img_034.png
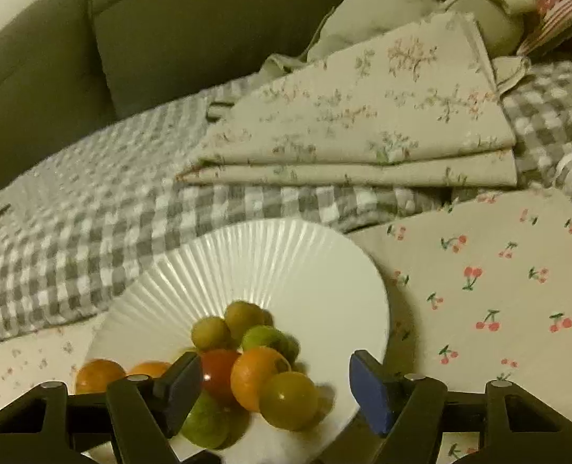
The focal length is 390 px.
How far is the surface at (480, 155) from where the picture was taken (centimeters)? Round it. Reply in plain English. About 28 centimetres.
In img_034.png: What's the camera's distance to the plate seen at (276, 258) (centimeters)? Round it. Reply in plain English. Estimated at 29 centimetres.
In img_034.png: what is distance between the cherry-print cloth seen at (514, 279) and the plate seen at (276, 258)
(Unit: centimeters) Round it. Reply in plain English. It comes to 16 centimetres.
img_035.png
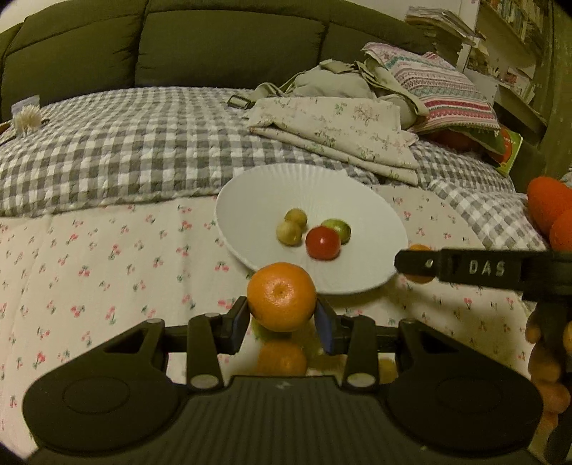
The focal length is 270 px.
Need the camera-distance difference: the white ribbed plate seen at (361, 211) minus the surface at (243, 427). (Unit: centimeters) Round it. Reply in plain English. Roughly 29 centimetres farther from the camera.
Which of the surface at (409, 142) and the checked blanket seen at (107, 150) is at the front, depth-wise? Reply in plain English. The checked blanket seen at (107, 150) is closer to the camera.
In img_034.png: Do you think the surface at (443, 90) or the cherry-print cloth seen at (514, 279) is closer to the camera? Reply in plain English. That would be the cherry-print cloth seen at (514, 279).
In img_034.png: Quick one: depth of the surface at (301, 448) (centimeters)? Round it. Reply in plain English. Approximately 16 centimetres.
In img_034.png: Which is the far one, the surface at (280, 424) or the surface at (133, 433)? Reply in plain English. It would be the surface at (280, 424).
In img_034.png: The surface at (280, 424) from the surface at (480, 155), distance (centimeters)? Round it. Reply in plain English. It's about 24 centimetres.
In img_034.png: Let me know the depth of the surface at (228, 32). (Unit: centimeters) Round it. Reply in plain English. That's 68 centimetres.
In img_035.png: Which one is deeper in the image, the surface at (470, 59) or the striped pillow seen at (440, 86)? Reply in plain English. The surface at (470, 59), it's more distant.
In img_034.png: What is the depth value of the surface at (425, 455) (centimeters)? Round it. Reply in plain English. I'd estimate 6 centimetres.
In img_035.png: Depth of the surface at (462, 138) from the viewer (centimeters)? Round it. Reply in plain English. Looks like 57 centimetres.
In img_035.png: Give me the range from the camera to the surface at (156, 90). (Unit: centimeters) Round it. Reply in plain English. 58 centimetres or so.
